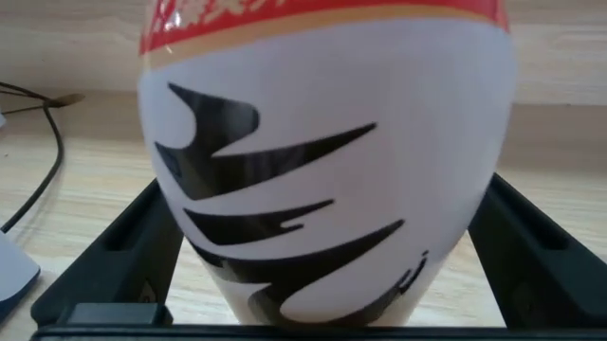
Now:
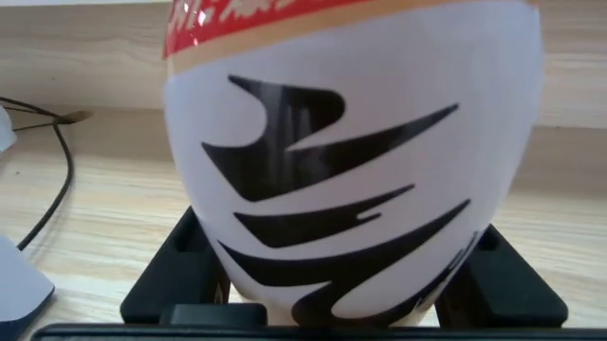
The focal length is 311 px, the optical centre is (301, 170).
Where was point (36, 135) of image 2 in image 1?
[26, 118]
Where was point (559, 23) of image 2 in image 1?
out of view
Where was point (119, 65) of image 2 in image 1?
[110, 46]
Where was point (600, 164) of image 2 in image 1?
out of view
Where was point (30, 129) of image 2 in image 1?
[20, 112]
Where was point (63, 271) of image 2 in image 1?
[49, 253]
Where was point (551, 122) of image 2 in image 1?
[560, 101]
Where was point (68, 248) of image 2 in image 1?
[56, 230]
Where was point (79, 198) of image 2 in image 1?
[68, 180]
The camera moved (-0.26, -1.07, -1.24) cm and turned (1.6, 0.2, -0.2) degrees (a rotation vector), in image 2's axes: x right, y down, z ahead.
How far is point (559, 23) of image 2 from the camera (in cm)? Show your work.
In image 1: out of view, so can't triangulate
Depth by eye ~ 29.8 cm
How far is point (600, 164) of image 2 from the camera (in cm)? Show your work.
In image 1: out of view, so can't triangulate
Depth by eye ~ 30.0 cm
